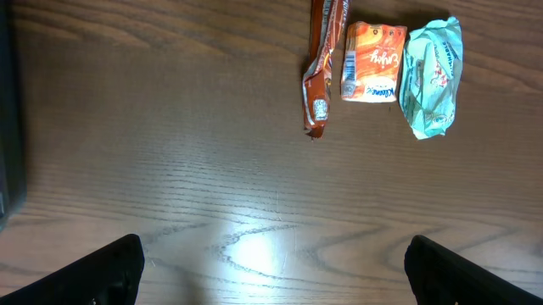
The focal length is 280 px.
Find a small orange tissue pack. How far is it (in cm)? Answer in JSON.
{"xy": [374, 49], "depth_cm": 25.8}
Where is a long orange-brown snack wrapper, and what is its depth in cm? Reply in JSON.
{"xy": [327, 28], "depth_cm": 24.7}
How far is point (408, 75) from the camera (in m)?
0.274
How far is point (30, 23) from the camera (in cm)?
24.4
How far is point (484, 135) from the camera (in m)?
0.333
